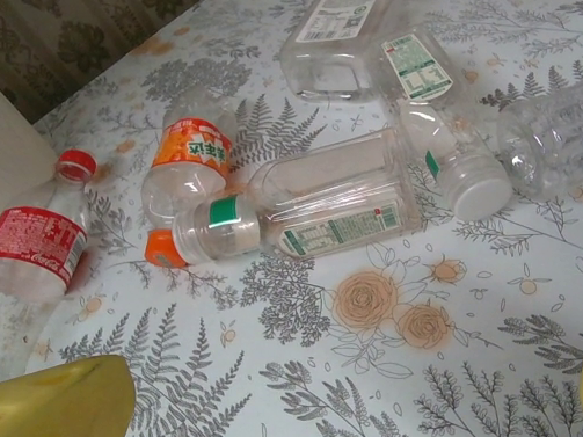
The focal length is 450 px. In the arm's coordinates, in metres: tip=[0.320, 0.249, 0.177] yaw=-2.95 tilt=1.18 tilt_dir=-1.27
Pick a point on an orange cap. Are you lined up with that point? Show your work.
Orange cap: pixel (165, 249)
Where the gripper would land, going straight down: below the image
Offset right in the image ≈ -0.168 m
Offset up in the image ≈ 0.152 m
Image right, in the arm's axes = (cos(yaw), sin(yaw)) = (cos(-2.95), sin(-2.95)) = (-0.982, -0.190)
Image up, in the arm's axes = (-sin(yaw), cos(yaw)) = (0.190, -0.982)
Move = offset right · image right + offset up · image up = -0.168 · (-0.982, -0.190) + 0.152 · (0.190, -0.982) = (0.194, -0.117) m
Target = tip + move = (0.320, 0.249) + (0.194, -0.117) = (0.514, 0.132) m
Distance to move = √(0.194² + (-0.117)²) = 0.227 m
Lined up (within 0.02 m)? 0.227 ≥ 0.02, so no
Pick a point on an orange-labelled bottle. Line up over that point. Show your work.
Orange-labelled bottle: pixel (191, 155)
Where the gripper would land, going straight down: below the image
Offset right in the image ≈ -0.151 m
Offset up in the image ≈ 0.220 m
Image right, in the arm's axes = (cos(yaw), sin(yaw)) = (cos(-2.95), sin(-2.95)) = (-0.982, -0.190)
Image up, in the arm's axes = (-sin(yaw), cos(yaw)) = (0.190, -0.982)
Move = offset right · image right + offset up · image up = -0.151 · (-0.982, -0.190) + 0.220 · (0.190, -0.982) = (0.190, -0.187) m
Target = tip + move = (0.320, 0.249) + (0.190, -0.187) = (0.510, 0.062) m
Distance to move = √(0.190² + (-0.187)²) = 0.267 m
Lined up before the move (within 0.02 m)? 0.267 ≥ 0.02, so no
